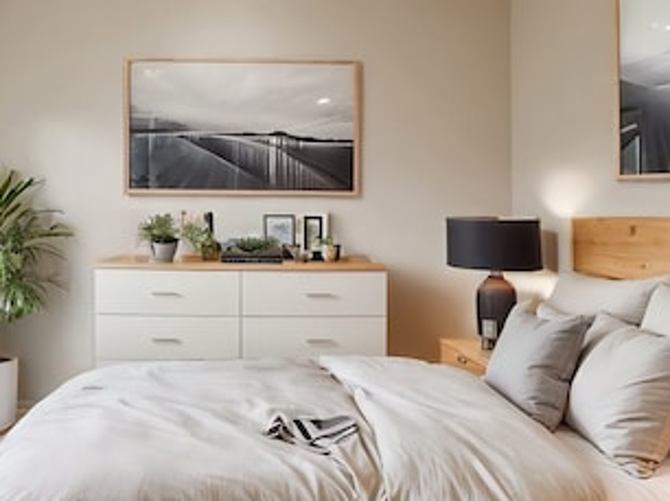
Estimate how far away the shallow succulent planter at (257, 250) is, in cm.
395.5
